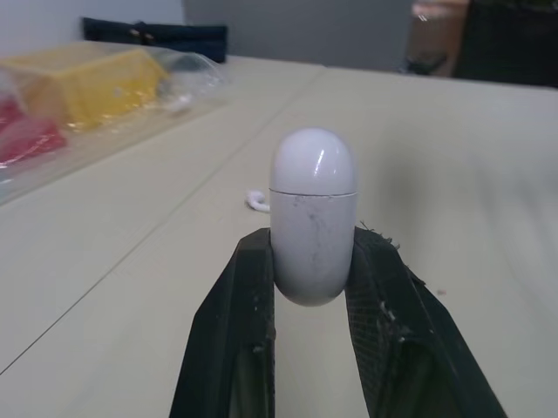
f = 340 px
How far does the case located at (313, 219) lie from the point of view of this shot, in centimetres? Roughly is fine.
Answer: 7 cm
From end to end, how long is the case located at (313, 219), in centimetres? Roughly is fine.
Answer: 4 cm
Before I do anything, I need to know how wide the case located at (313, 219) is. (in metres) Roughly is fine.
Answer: 0.02 m
